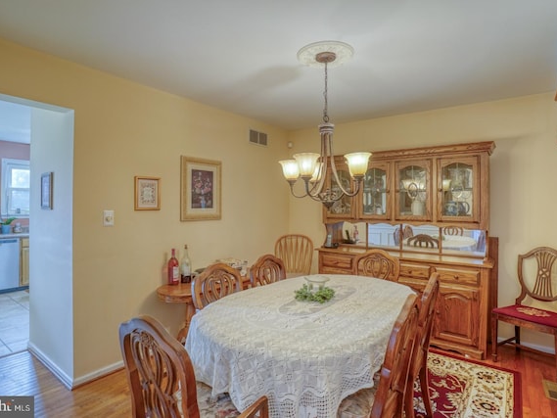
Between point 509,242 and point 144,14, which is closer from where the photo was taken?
point 144,14

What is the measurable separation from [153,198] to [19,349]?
6.41 ft

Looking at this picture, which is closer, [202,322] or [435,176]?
[202,322]

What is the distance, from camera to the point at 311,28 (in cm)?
190

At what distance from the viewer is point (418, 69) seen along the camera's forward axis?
2458 millimetres

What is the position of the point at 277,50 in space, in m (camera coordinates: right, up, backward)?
(-0.01, 1.08, -2.18)

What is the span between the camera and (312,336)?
1.51 m

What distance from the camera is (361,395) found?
4.89ft

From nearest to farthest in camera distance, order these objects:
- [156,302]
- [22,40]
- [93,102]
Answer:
[22,40], [93,102], [156,302]

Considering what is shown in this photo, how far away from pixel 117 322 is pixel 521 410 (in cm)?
307

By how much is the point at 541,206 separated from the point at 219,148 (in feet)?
10.7

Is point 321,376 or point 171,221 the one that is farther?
point 171,221

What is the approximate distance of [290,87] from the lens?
9.40ft

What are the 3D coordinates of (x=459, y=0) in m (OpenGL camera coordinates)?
(0.93, 1.07, -1.63)

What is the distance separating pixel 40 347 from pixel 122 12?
289 centimetres

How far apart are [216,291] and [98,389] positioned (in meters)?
1.17

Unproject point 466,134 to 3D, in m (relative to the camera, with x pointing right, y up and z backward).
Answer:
(1.98, 0.79, -3.36)

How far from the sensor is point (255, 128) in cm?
406

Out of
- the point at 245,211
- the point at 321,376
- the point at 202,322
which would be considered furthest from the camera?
the point at 245,211

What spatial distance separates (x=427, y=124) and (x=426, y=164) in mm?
606

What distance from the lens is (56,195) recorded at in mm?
2614

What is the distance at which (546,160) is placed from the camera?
2.97 meters

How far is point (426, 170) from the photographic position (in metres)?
3.28
